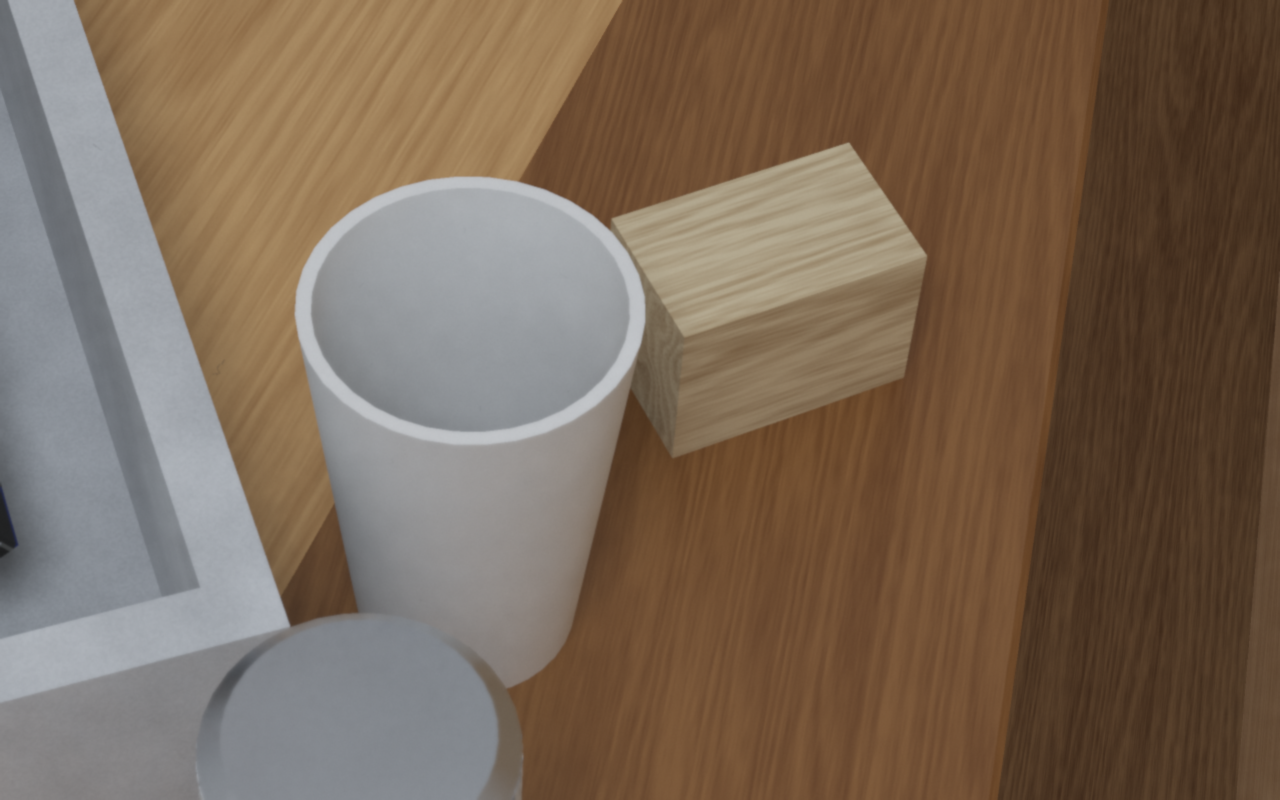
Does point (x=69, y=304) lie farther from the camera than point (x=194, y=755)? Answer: Yes.
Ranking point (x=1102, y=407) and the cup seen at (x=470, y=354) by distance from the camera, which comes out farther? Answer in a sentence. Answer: Comparing how far point (x=1102, y=407) and the cup seen at (x=470, y=354) are from the camera, the farther is point (x=1102, y=407).
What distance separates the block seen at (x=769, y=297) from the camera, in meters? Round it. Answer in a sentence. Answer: Judging by eye, the block seen at (x=769, y=297) is 0.67 metres from the camera.
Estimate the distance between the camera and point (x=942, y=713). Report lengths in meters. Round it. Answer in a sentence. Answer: Point (x=942, y=713) lies at roughly 0.66 metres from the camera.
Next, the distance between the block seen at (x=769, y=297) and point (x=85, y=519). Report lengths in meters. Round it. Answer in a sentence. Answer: Measured point to point, the block seen at (x=769, y=297) and point (x=85, y=519) are 0.16 metres apart.
